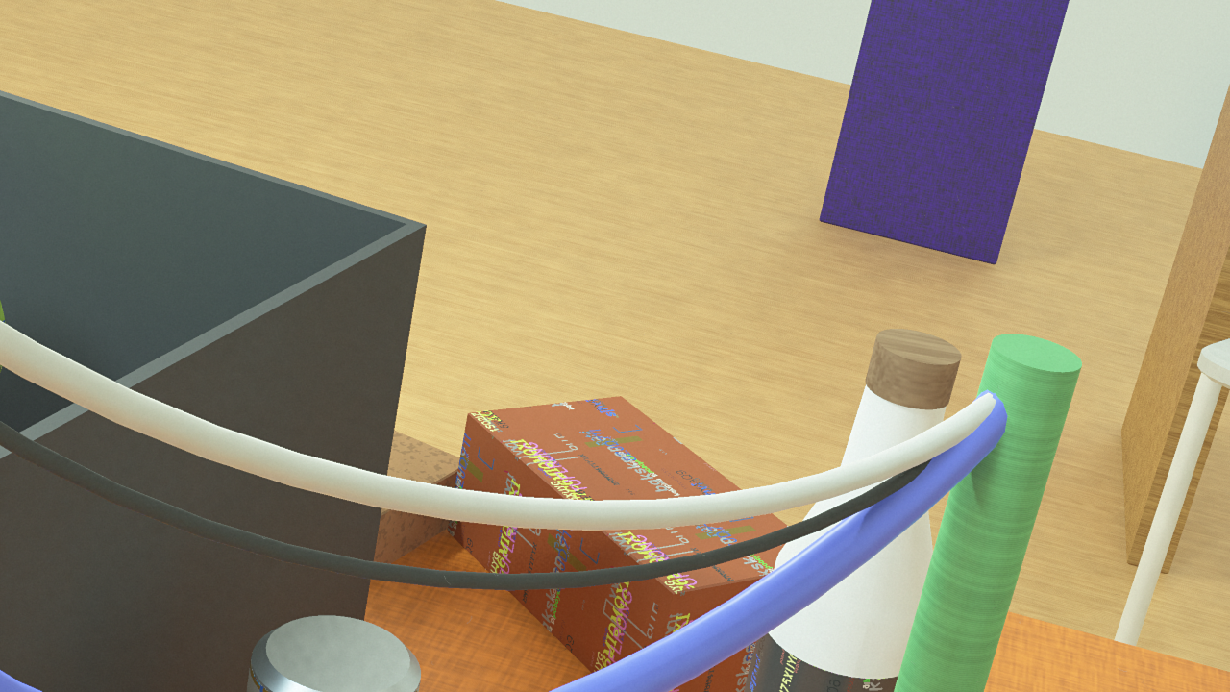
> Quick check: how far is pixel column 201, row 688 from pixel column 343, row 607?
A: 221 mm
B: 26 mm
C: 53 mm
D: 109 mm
D
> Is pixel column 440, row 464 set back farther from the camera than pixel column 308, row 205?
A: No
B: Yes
B
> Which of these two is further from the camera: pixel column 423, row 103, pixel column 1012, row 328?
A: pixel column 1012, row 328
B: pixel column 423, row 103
B
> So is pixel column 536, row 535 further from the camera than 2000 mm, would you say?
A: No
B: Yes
A
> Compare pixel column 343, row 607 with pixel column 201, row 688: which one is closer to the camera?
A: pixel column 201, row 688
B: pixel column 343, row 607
A
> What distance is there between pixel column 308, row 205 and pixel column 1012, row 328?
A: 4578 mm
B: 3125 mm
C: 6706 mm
B
